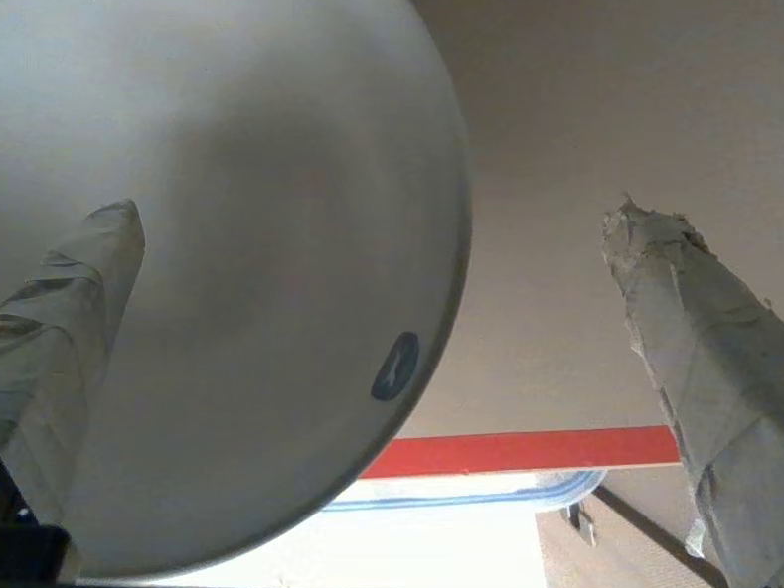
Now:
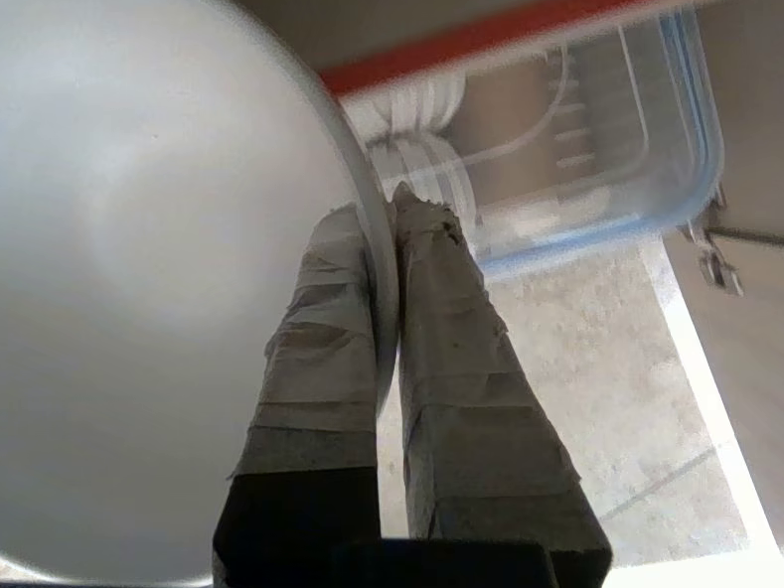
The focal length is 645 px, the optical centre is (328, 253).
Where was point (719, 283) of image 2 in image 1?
[575, 526]
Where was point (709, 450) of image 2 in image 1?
out of view
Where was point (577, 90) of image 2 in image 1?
hidden
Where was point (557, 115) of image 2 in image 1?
hidden
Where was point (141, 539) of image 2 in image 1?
out of view
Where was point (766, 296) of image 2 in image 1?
[620, 563]
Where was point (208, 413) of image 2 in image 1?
out of view
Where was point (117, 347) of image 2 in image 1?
out of view
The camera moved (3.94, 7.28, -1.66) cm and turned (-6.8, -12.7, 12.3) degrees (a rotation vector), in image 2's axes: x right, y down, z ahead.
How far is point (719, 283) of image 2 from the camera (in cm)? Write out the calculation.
Match in image 1: (575, 526)
Lens distortion: small
Without the rotation = (575, 526) rotated by (6.8, 12.7, -12.3) degrees = (794, 390)
Shift in y = 390 − 283 = 107 px
Pixels from centre = 390 − 253 = 137 px
Depth = (focal length × move down − pixels from centre × move ahead) ÷ shift = (645 × 7.28 − 137 × (-1.66)) ÷ 107 = (4695.6 − (-227.42)) ÷ 107 = 4923.02 ÷ 107 = 46.0 cm
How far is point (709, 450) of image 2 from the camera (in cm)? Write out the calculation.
Match in image 1: out of view, so can't triangulate
Estimated depth ≈ 62.3 cm
